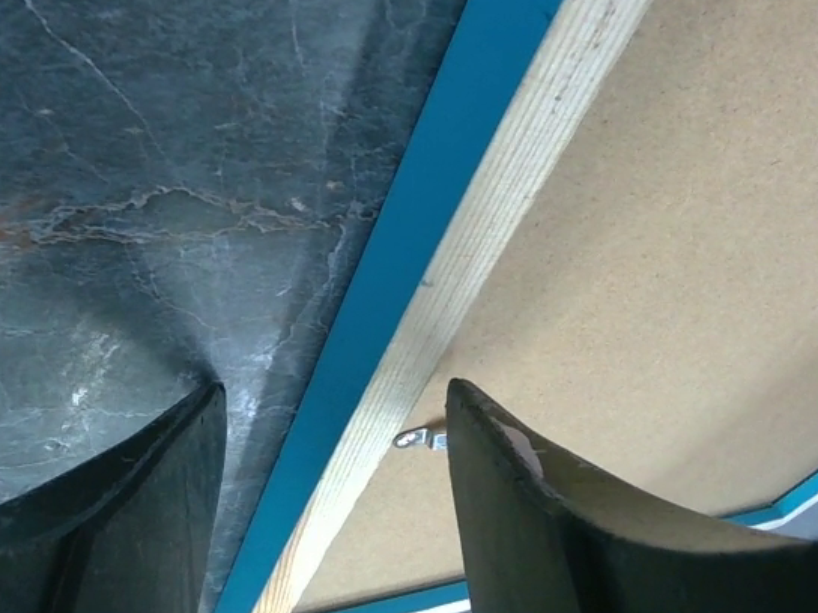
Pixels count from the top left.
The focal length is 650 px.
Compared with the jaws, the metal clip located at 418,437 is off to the right.
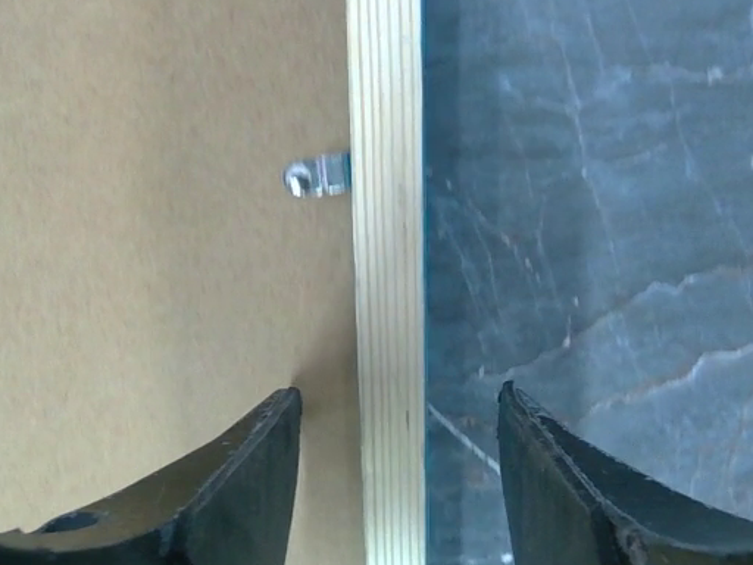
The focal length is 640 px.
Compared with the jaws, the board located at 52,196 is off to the left.
